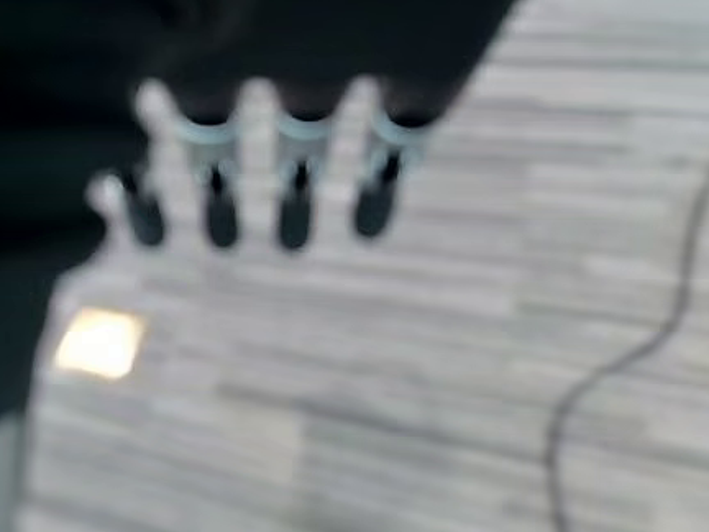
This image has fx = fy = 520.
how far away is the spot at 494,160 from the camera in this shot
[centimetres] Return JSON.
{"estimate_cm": 84.7}
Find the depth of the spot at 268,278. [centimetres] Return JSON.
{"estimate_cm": 75.3}
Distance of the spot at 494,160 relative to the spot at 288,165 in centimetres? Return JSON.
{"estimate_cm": 75.4}
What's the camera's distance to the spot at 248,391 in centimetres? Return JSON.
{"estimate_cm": 65.2}
